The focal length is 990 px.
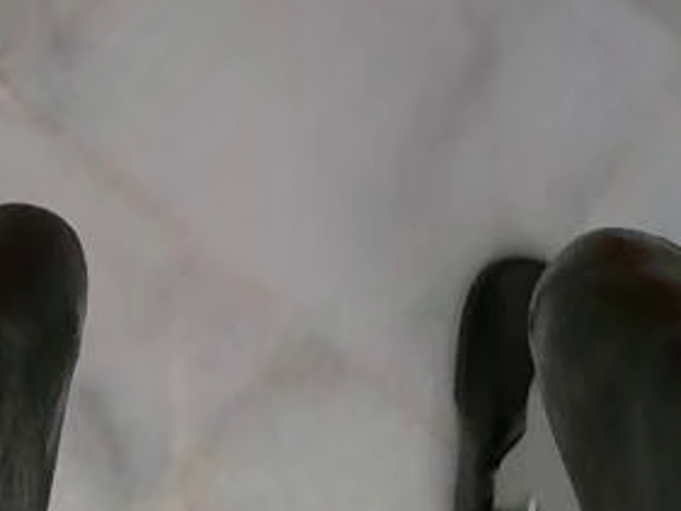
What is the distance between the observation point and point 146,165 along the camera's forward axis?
2.121ft

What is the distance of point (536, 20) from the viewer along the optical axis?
2.092 feet

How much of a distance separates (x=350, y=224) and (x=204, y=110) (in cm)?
12.1

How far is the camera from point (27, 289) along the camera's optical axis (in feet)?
0.284

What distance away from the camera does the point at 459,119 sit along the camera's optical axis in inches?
25.29

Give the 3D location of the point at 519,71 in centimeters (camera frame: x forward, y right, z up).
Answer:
(64.0, 11.3, 11.7)

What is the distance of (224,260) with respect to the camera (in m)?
0.650

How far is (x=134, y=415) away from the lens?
2.164 ft

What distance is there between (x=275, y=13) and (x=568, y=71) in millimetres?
190

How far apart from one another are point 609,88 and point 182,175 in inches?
10.96

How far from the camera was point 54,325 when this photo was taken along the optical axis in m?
0.090

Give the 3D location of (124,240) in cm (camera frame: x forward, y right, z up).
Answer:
(65.1, -14.5, 1.0)

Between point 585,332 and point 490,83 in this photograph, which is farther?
point 490,83

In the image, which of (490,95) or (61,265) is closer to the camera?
(61,265)

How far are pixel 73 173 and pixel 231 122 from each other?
0.112 metres

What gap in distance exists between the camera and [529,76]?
2.101 feet

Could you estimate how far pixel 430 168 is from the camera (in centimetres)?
64.4

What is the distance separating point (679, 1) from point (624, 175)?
0.374ft

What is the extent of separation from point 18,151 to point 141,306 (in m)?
0.134

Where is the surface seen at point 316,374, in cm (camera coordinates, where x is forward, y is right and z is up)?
(65.5, -1.7, -7.8)
